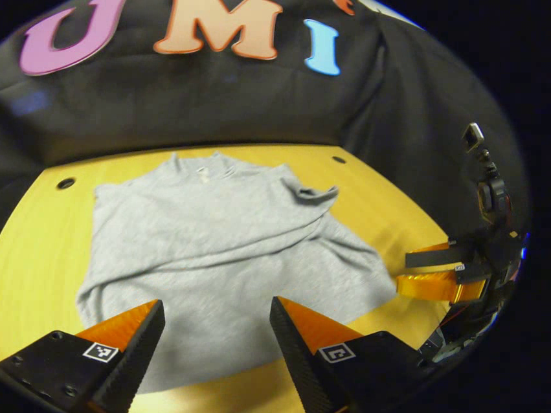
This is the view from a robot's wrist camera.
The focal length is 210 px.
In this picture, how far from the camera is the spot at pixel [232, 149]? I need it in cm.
I'd estimate 57.2 centimeters.
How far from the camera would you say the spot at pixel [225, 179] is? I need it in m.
It's roughly 0.433 meters from the lens.
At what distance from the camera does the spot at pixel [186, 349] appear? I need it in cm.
14.5 centimeters from the camera.
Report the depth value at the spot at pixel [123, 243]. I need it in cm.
Roughly 22.6 centimeters from the viewpoint.
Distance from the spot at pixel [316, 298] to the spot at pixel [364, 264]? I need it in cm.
I get 9.5 centimeters.
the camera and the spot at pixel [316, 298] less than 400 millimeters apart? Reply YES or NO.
YES.
